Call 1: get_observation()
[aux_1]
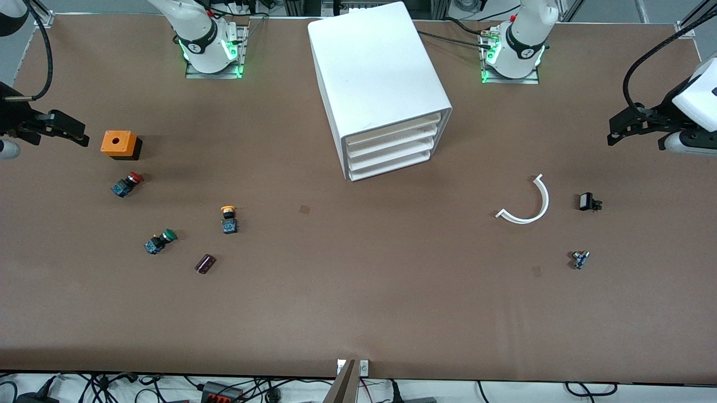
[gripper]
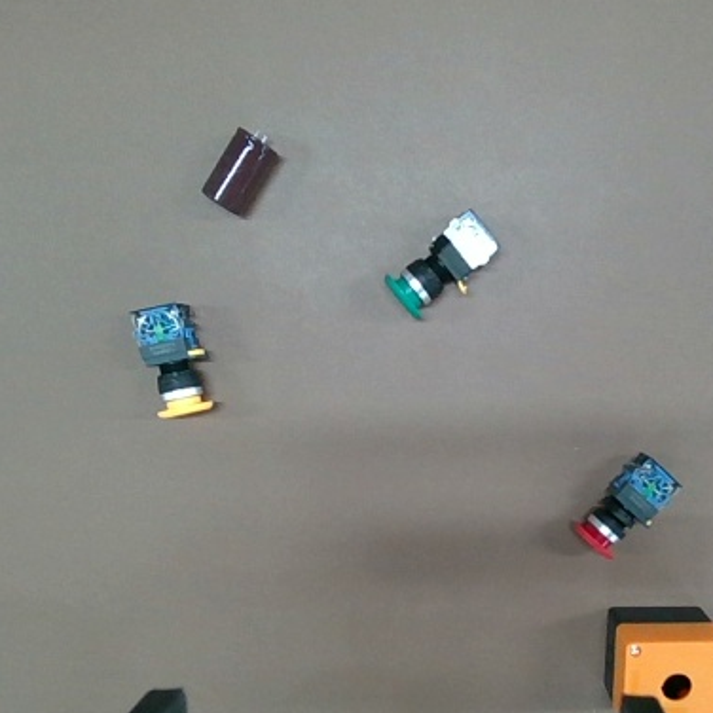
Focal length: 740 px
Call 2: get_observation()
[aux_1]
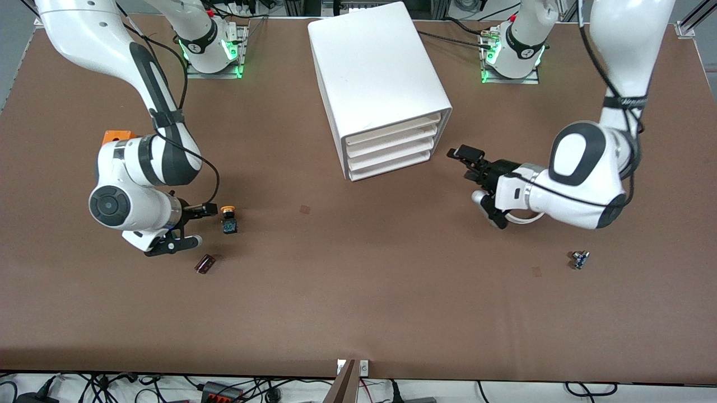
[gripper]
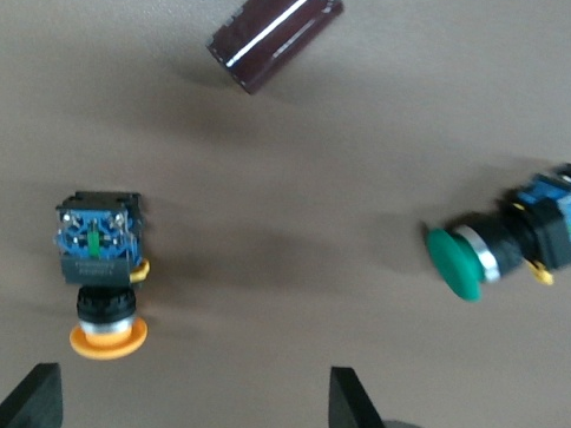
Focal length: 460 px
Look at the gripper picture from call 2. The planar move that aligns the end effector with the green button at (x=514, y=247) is 142 millimetres to the right and 38 millimetres up.
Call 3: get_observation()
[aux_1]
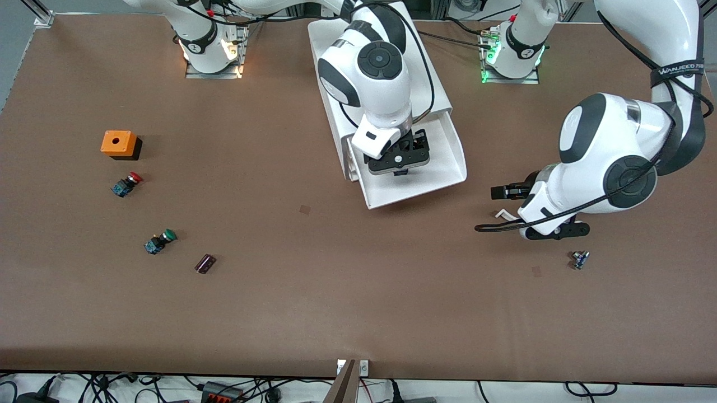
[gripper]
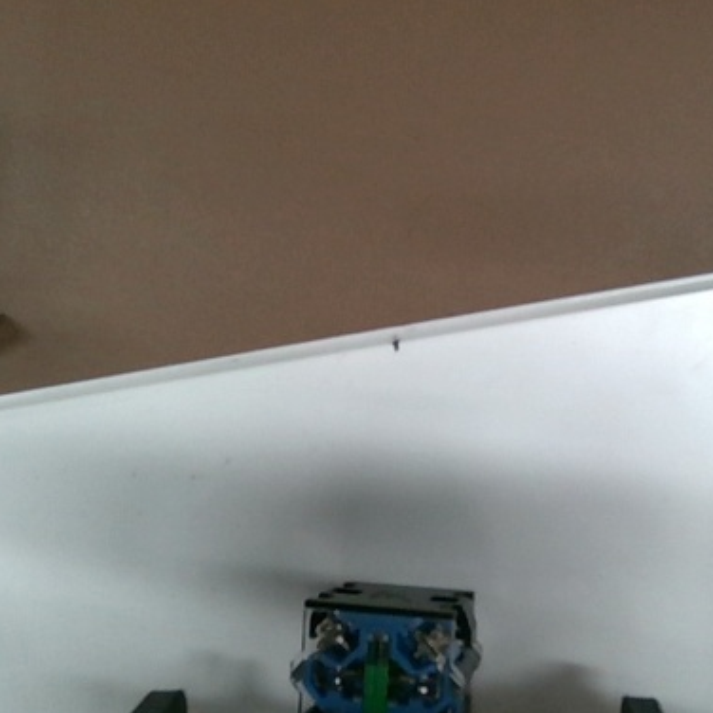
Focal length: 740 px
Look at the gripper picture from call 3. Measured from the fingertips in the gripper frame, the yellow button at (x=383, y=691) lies 4 millimetres to the left, 11 millimetres up and 14 millimetres back.
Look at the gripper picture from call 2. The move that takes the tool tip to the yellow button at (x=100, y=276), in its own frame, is 49 millimetres to the left, 23 millimetres up and 55 millimetres forward.
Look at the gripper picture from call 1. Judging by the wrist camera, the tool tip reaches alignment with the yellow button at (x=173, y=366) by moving up.
